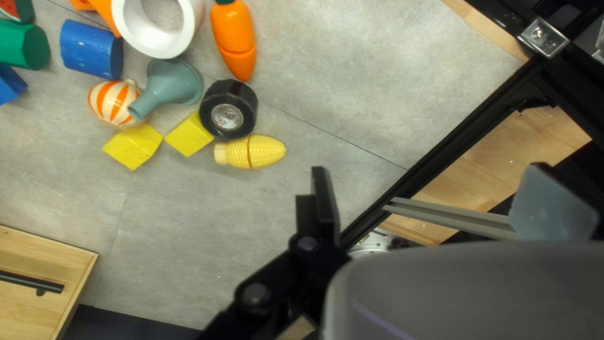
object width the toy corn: 3.6 cm
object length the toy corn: 7.9 cm
